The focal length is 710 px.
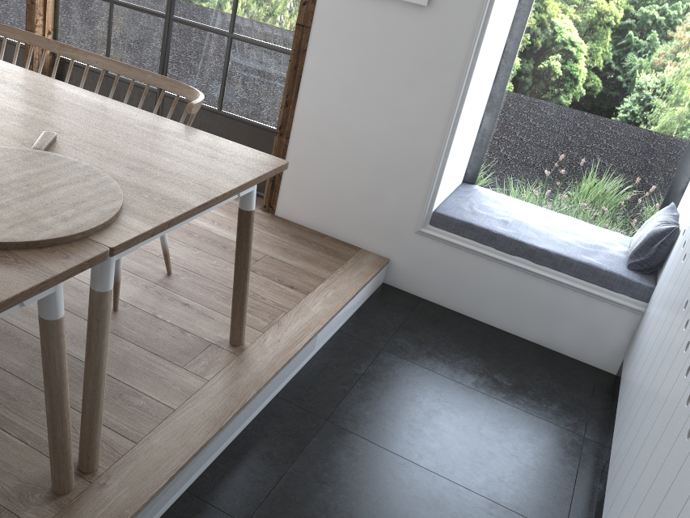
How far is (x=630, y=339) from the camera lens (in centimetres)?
337

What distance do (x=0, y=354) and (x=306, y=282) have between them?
1.38 meters

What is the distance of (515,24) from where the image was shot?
365 centimetres

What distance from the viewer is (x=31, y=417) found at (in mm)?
2137

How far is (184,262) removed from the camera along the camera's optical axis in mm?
3195

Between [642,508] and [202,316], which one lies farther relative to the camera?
[202,316]

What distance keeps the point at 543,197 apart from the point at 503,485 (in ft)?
5.89

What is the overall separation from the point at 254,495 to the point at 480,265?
68.0 inches

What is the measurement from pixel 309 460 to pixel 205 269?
1.09 metres

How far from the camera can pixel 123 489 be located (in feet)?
6.51

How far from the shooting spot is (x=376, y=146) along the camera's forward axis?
3.53 meters

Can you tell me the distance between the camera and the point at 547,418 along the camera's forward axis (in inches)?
119

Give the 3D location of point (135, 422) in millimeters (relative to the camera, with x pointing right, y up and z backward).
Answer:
(-660, -516, -2229)

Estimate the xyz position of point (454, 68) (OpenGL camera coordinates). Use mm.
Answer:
(488, 861, -3257)

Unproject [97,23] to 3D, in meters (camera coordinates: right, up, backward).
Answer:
(-1.47, 1.40, -4.09)

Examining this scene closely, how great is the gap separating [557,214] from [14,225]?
2.92m

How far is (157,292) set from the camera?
2.92 m

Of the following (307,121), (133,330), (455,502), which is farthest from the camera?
(307,121)

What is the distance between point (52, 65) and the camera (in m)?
4.33

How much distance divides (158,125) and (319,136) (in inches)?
49.6

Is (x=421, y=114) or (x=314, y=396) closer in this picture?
(x=314, y=396)

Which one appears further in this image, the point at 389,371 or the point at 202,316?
the point at 389,371

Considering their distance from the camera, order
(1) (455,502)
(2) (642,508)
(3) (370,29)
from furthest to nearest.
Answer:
(3) (370,29) > (1) (455,502) > (2) (642,508)
